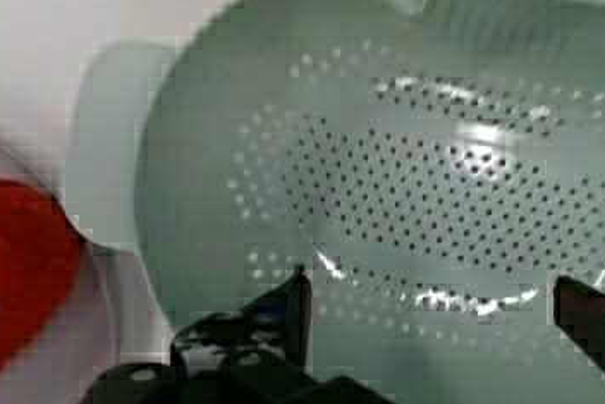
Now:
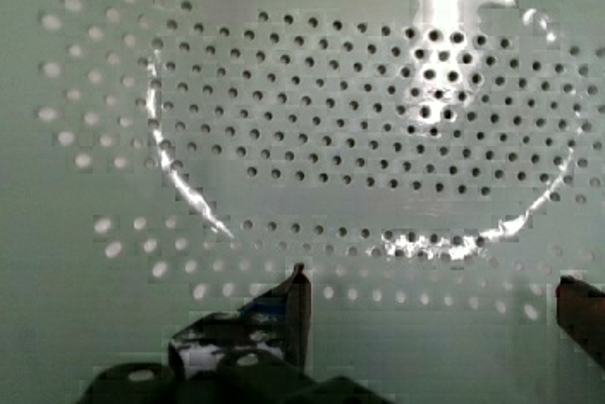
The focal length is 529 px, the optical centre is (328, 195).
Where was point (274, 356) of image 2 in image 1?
on the gripper
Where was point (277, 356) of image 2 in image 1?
on the gripper
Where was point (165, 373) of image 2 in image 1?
on the gripper
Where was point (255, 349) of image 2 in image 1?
on the gripper
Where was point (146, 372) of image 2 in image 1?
on the gripper
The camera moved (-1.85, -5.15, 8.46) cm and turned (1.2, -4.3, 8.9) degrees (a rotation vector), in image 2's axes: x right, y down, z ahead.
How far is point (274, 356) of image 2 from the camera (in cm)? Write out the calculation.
In image 1: it moves with the camera, so can't triangulate
Depth ≈ 10.5 cm
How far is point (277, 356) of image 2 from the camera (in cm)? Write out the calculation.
In image 1: it moves with the camera, so can't triangulate
Depth ≈ 10.6 cm
